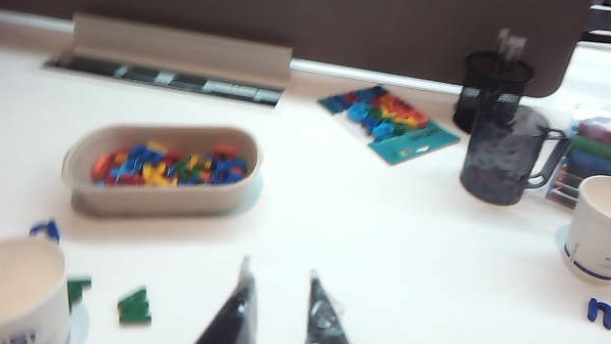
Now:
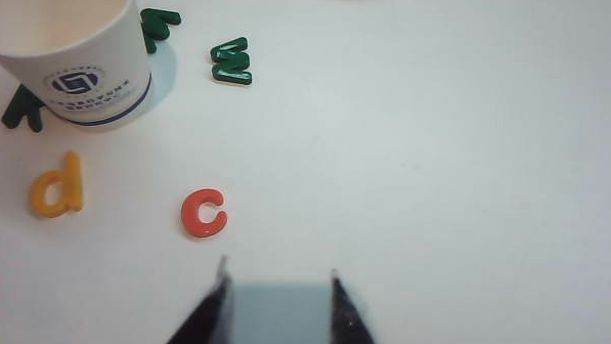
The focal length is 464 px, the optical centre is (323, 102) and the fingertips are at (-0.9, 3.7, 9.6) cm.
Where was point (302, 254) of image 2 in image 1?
out of view
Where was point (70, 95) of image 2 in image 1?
out of view
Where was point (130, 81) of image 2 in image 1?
[57, 337]
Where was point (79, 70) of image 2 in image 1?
[24, 333]
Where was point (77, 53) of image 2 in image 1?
[24, 320]
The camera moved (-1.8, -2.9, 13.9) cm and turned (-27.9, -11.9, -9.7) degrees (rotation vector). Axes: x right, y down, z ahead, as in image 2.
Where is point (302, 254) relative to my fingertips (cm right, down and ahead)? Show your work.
In image 1: out of view, so can't triangulate
Depth ≈ 23.4 cm
Right of the camera = (x - centre x) × depth / focal length = (302 - 323) × 23.4 / 464 = -1.1 cm
Down from the camera = (y - centre y) × depth / focal length = (254 - 102) × 23.4 / 464 = 7.7 cm
Offset = (right, down, depth) - fingertips = (-1.1, 7.7, 23.4) - (-0.9, 3.7, 9.6) = (-0.2, 4.0, 13.8) cm
Would the fingertips close on that exact spot? no
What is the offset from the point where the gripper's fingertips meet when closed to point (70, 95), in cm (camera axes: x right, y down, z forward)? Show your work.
In image 1: out of view, so can't triangulate
Depth ≈ 21.8 cm
Right of the camera = (x - centre x) × depth / focal length = (70 - 323) × 21.8 / 464 = -11.9 cm
Down from the camera = (y - centre y) × depth / focal length = (95 - 102) × 21.8 / 464 = -0.3 cm
Offset = (right, down, depth) - fingertips = (-11.9, -0.3, 21.8) - (-0.9, 3.7, 9.6) = (-11.0, -4.0, 12.2) cm
Would the fingertips close on that exact spot? no
